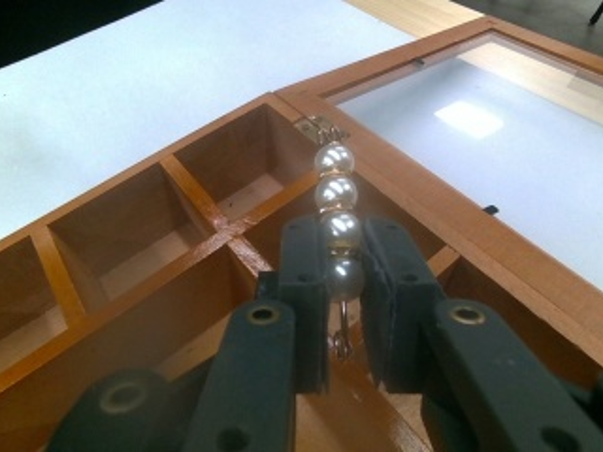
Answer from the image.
The spot at pixel (383,262) sits 8.2 cm from the camera.
Depth-wise, of the spot at pixel (554,25) and the spot at pixel (93,430), the nearer is the spot at pixel (93,430).
Straight-line distance, the spot at pixel (470,283) to the spot at pixel (255,34): 29.2 cm.
